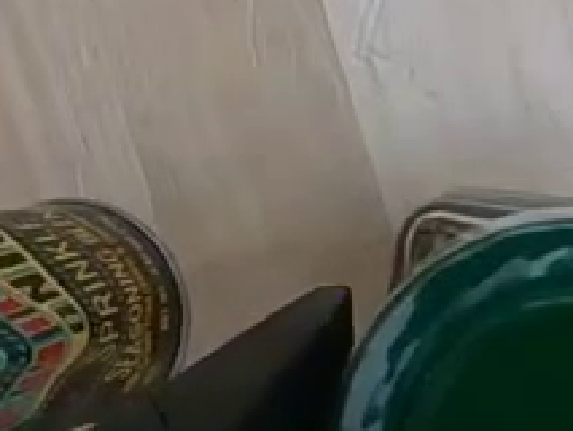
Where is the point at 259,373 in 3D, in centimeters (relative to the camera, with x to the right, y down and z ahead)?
(-0.2, 1.4, 8.2)

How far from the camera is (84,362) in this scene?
0.15 m

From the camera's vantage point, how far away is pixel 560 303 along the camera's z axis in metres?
0.07

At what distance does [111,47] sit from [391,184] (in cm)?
6.7

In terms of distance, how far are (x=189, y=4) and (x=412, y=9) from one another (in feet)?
0.16

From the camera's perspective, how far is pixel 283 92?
0.617 ft

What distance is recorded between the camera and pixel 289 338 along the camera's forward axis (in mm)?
91

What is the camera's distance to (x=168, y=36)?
19.4 cm

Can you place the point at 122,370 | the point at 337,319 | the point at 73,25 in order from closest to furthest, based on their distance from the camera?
the point at 337,319 < the point at 122,370 < the point at 73,25

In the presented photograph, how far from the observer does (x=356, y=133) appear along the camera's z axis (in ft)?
0.61

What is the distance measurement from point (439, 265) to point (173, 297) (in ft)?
0.40

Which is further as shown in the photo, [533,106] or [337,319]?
[533,106]

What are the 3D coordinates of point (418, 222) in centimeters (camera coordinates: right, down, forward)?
(2.7, 0.1, 17.6)

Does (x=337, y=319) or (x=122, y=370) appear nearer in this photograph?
(x=337, y=319)

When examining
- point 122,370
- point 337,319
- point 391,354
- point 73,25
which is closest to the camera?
point 391,354

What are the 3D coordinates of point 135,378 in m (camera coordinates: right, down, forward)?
(-0.028, 0.031, 0.181)

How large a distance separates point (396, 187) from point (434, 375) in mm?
111

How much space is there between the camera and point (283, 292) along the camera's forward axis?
190mm

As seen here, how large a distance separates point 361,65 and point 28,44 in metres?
0.07

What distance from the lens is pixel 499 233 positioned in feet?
0.25

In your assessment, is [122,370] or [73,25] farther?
[73,25]

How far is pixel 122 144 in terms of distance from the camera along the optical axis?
0.647 feet

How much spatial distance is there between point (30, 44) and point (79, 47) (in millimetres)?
11
